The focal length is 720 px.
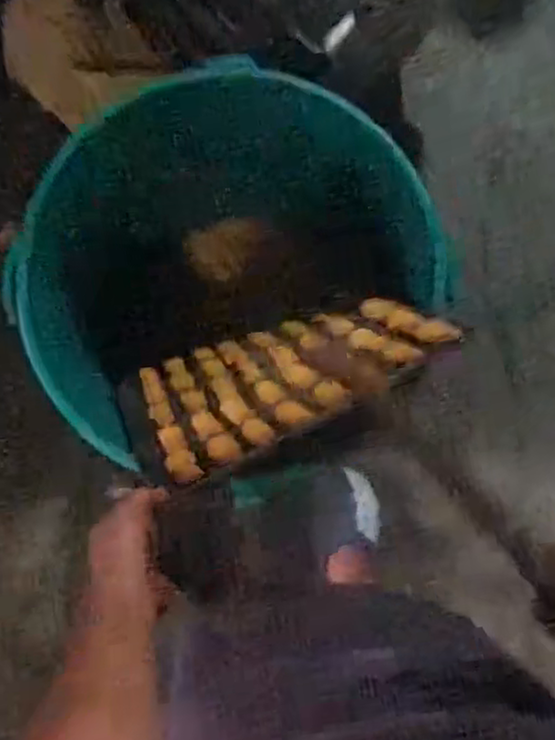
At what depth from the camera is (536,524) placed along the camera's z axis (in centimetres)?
138.3

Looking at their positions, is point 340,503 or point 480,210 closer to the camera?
point 340,503

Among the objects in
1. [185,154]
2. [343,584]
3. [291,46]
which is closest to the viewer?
[343,584]

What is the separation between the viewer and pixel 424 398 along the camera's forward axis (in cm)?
66.1

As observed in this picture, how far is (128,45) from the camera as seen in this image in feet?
4.06

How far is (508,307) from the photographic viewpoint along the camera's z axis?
138.0cm

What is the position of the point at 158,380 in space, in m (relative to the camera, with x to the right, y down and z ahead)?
(-0.150, 0.013, 0.909)

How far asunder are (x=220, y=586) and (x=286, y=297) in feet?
1.58

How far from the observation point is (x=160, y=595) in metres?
0.56

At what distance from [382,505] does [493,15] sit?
3.199ft

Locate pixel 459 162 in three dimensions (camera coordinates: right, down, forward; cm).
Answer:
(33.3, -38.0, 131.8)

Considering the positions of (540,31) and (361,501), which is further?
(540,31)

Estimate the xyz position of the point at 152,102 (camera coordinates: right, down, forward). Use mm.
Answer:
(-145, -309, 837)

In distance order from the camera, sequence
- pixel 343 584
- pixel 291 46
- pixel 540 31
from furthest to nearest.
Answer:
pixel 540 31, pixel 291 46, pixel 343 584

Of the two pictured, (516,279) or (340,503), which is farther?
(516,279)

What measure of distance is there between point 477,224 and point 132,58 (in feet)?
2.25

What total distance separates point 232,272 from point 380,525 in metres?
0.45

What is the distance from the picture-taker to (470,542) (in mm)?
642

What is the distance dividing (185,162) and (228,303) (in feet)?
0.64

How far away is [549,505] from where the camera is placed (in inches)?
53.93

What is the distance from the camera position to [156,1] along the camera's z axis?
48.28 inches

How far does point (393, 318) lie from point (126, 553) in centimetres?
39.0

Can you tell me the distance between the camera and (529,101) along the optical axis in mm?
1297
